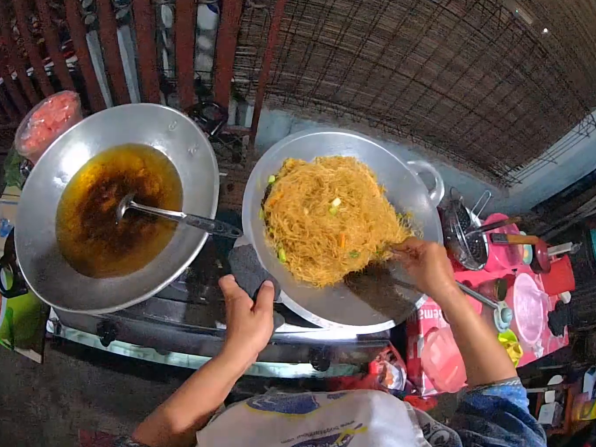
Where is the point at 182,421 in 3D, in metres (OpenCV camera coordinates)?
(-0.134, 0.225, 0.225)

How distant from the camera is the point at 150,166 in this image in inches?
17.66

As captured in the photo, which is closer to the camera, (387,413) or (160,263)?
(387,413)

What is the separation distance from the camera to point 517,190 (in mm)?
1482

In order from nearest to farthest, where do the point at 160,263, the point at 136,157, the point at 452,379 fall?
the point at 160,263 < the point at 136,157 < the point at 452,379

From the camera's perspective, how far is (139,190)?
43.5cm

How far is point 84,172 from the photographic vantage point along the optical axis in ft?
1.339

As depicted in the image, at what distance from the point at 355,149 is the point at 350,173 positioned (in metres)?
0.123

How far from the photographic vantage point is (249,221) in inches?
15.88

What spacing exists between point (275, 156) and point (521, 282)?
95.4cm

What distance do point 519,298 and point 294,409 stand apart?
0.928m

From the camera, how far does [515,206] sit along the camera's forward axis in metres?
1.616

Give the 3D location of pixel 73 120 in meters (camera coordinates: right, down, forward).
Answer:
(-0.745, -0.369, 0.616)

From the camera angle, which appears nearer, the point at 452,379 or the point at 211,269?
the point at 211,269

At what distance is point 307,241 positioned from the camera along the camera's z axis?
40.8cm

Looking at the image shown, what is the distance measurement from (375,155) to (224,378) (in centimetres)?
50.0

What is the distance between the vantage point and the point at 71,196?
1.257ft

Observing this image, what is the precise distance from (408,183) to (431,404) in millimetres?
608

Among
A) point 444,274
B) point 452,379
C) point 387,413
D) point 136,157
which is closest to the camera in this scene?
point 387,413

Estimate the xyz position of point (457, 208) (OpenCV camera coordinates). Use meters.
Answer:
(0.484, -0.055, 0.717)

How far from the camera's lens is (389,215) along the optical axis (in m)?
0.511

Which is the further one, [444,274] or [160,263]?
[160,263]

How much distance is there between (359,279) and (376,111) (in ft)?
3.393
